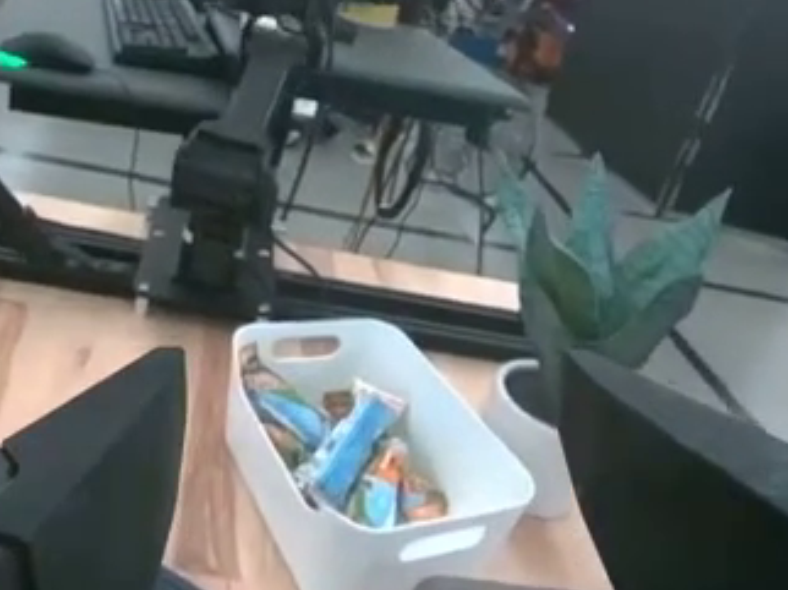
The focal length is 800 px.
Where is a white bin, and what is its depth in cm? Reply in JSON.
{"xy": [358, 566], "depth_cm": 44.1}
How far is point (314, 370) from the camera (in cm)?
61.7
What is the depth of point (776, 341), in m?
3.325
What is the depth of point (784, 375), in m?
3.042
